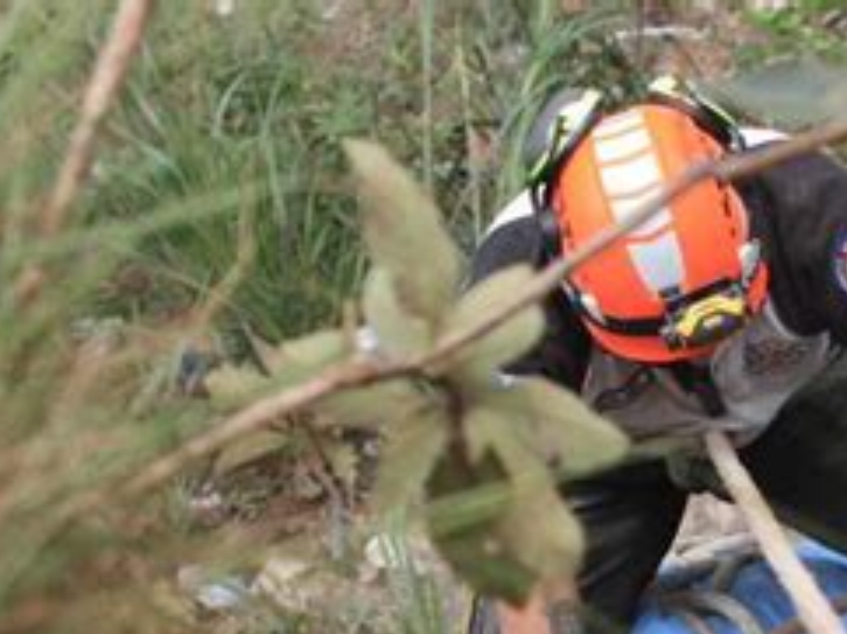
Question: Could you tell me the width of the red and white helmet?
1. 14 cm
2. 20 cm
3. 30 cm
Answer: 2. 20 cm

